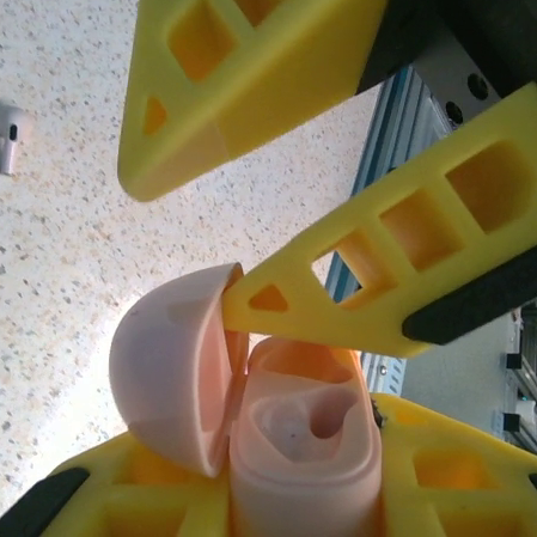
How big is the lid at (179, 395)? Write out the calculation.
Actual size ≈ 2.8 cm
Edges: (179, 278), (179, 464)
Apparent size = 464 − 278 = 186 px
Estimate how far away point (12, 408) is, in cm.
21.3
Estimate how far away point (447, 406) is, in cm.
61.4
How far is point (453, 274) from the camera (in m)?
0.066
